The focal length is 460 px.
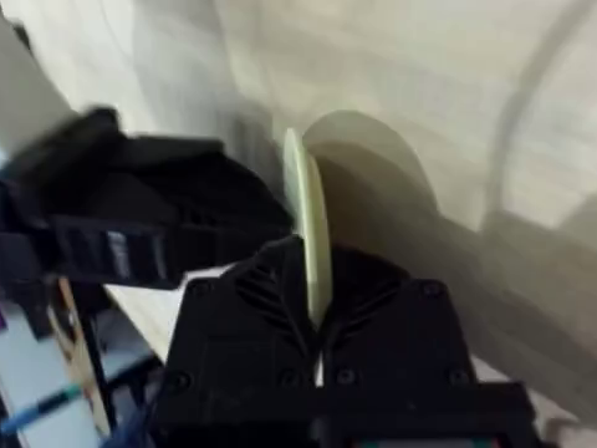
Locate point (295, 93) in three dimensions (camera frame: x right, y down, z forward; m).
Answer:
(-0.001, -0.064, 0.223)

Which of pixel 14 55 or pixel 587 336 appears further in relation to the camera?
pixel 14 55

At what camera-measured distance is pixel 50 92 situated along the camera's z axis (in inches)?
9.02

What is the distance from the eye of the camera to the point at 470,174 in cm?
16.5

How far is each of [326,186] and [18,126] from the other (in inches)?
5.64

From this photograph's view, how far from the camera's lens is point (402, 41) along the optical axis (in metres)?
0.168

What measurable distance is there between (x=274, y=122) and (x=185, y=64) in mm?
91

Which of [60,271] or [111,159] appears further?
[111,159]

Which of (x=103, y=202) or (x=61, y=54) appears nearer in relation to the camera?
(x=103, y=202)

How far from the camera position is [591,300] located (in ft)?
0.480

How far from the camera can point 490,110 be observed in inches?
5.94

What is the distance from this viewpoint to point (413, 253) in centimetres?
20.0

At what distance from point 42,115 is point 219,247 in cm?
10.7

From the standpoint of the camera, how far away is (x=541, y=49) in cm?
13.2

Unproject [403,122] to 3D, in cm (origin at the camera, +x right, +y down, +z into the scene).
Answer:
(4.2, -4.0, 17.9)

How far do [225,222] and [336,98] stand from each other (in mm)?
76

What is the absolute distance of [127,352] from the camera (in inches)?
91.32

